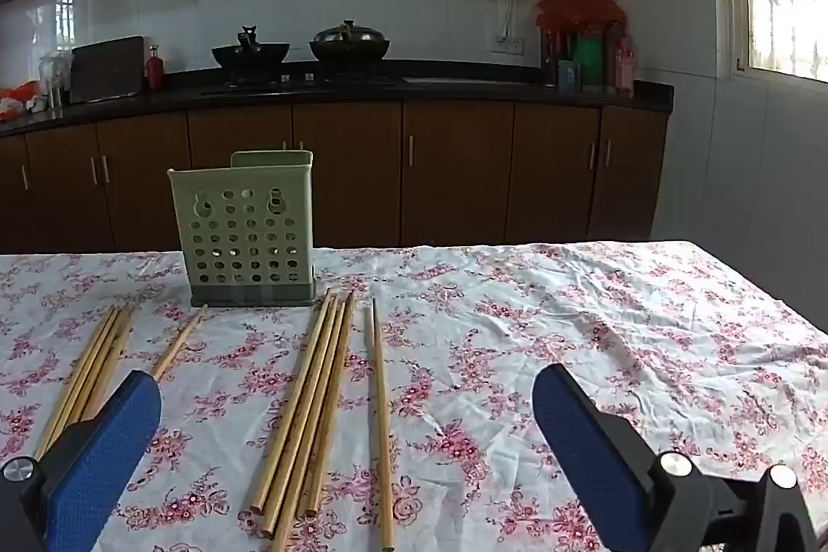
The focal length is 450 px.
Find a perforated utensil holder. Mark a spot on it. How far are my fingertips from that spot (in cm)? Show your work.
Where the fingertips would meet: pixel (351, 367), depth: about 12.9 cm
Perforated utensil holder: pixel (245, 218), depth: about 40.2 cm
Forward = object depth - fingertip depth = 40.2 - 12.9 = 27.3 cm
Right of the fingertips: about -9.4 cm
Down from the fingertips: about -5.8 cm
Distance = sqrt(forward^2 + right^2 + down^2) = sqrt(27.3^2 + (-9.4)^2 + (-5.8)^2) = 29.4 cm
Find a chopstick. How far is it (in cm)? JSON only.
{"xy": [330, 300], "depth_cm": 44.4}
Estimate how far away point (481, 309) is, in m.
0.429
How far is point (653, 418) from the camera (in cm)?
26.0
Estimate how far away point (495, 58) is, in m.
1.928
